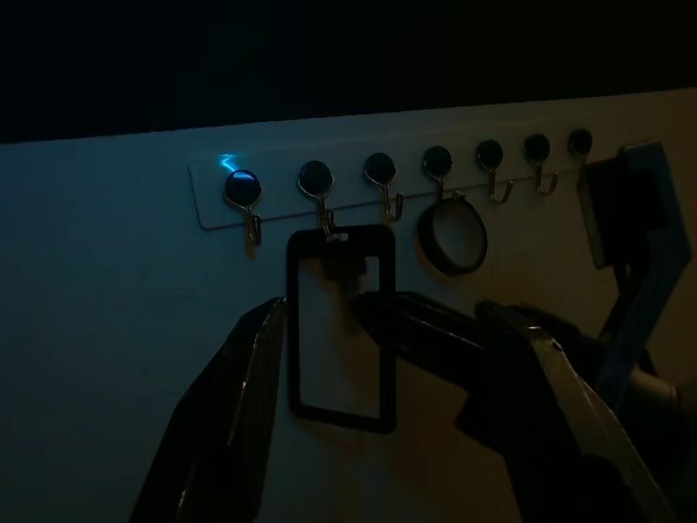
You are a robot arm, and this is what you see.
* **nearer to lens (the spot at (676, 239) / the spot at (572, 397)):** The spot at (572, 397).
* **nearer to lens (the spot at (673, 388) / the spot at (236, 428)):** The spot at (236, 428).
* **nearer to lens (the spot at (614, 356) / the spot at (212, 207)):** The spot at (614, 356).
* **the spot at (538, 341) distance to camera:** 83 mm.
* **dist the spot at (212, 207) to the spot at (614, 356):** 194 mm.
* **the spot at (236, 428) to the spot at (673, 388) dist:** 173 mm.
